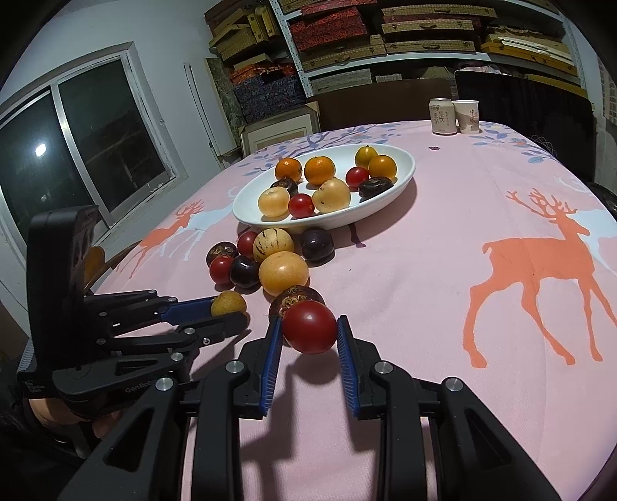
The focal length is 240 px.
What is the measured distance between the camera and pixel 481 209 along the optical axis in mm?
208

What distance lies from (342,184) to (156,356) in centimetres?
22.4

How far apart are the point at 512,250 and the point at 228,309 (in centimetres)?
24.9

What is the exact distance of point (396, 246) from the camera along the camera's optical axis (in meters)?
0.208

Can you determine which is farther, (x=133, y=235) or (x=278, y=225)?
(x=133, y=235)

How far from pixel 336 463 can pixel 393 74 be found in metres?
1.596

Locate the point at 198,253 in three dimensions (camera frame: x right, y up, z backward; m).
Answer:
(-0.158, 0.012, -0.308)

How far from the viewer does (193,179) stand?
139.4cm

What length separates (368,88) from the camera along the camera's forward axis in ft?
3.575

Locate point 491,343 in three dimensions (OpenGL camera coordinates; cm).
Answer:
(11.3, -5.1, -11.1)

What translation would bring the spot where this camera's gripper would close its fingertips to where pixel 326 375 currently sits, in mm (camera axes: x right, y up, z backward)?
(9, -34, -6)

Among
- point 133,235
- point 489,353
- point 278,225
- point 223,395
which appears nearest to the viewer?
point 223,395

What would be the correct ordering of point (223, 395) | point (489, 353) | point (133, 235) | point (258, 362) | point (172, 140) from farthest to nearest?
point (172, 140) > point (133, 235) > point (489, 353) > point (258, 362) > point (223, 395)

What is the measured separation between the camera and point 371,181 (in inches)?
10.02

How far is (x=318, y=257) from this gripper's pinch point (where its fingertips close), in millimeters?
94

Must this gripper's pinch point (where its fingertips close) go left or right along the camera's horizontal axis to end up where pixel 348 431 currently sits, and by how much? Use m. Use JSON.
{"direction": "right", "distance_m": 0.019}

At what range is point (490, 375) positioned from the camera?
9.6 centimetres

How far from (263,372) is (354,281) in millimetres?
128

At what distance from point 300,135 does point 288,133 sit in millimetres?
88

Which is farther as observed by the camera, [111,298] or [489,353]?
[111,298]

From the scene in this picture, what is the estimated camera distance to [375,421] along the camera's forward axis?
0.340 feet

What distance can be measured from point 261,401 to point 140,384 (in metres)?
0.071

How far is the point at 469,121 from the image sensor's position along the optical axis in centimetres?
39.5

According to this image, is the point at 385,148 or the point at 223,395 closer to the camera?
the point at 223,395

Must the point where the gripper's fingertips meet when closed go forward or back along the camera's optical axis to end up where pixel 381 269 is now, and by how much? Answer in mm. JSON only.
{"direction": "forward", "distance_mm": 63}

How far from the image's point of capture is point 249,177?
51.3cm

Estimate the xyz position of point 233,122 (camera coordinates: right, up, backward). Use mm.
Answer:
(-604, 1099, -1554)
